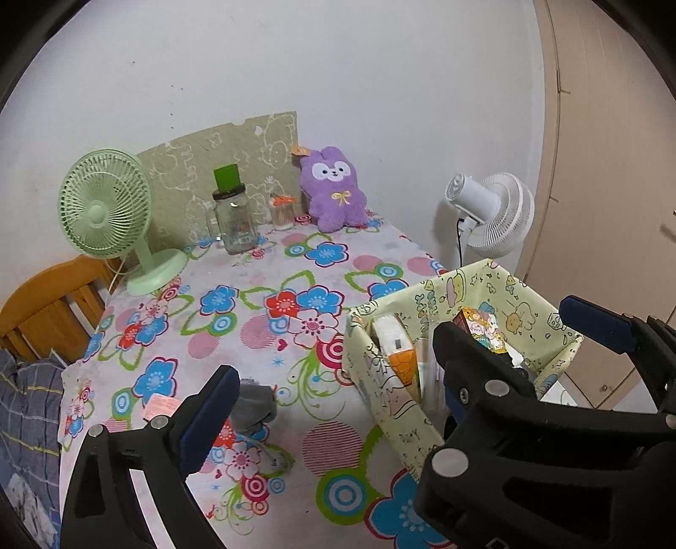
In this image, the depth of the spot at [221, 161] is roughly 20.4 inches.
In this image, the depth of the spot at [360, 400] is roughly 10.1 inches.
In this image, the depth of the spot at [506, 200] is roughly 23.9 inches.
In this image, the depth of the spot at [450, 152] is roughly 27.8 inches.
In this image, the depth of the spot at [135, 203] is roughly 12.8 inches.
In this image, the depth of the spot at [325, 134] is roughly 22.4 inches.
